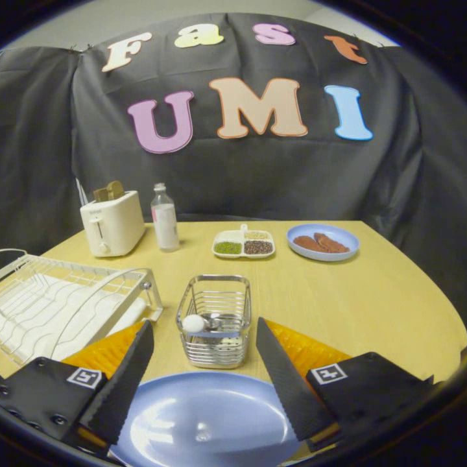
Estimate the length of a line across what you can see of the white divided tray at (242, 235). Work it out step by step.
True span ≈ 16.1 cm
Edge pixels: (214, 240), (274, 241)
Span in the image = √((274 - 214)² + (241 - 240)²) = 60 px
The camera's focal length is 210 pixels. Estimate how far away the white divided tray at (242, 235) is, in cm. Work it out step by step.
Distance from the camera = focal length × true span / span in the image = 210 × 16.1 / 60 = 56.4 cm
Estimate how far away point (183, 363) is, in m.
0.241
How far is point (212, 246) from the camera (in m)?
0.548
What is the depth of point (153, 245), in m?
0.627
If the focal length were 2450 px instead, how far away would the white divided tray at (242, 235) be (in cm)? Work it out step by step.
Distance from the camera = focal length × true span / span in the image = 2450 × 16.1 / 60 = 657.4 cm
